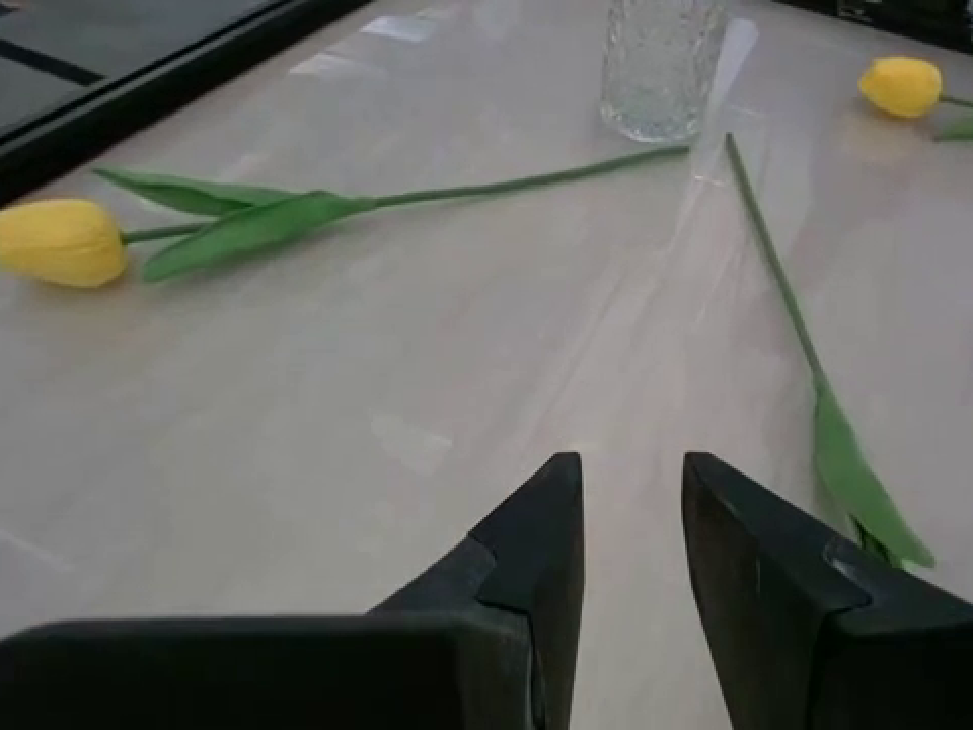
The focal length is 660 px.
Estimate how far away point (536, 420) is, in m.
0.252
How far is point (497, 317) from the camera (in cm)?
28.4
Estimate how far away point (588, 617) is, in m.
0.206
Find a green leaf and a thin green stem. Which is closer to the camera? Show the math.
Green leaf: at (266, 226), depth: about 28.7 cm
Thin green stem: at (734, 153), depth: about 38.5 cm
Depths: 28.7 < 38.5
Closer: green leaf
